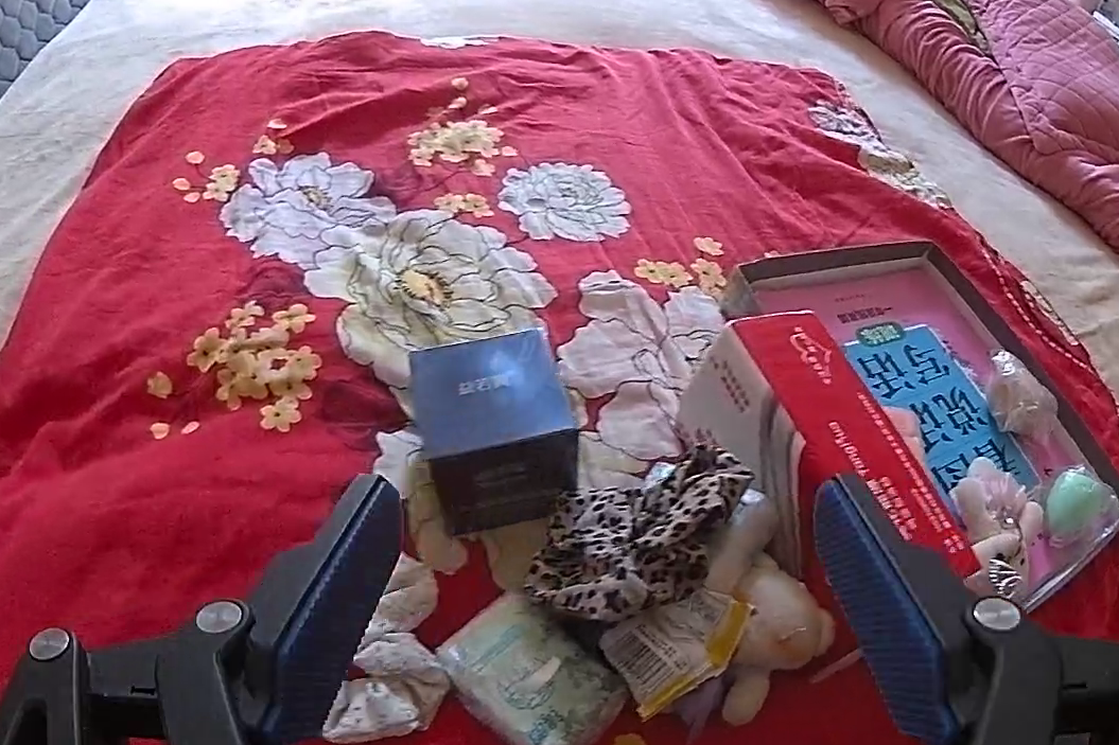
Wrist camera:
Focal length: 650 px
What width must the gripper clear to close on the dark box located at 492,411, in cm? A grasp on the dark box located at 492,411 requires a jaw opening of about 7.3 cm.
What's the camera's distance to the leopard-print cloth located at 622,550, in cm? The camera is separated from the leopard-print cloth located at 622,550 by 26.2 cm.
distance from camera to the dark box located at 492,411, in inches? The dark box located at 492,411 has a depth from the camera of 12.1 in.
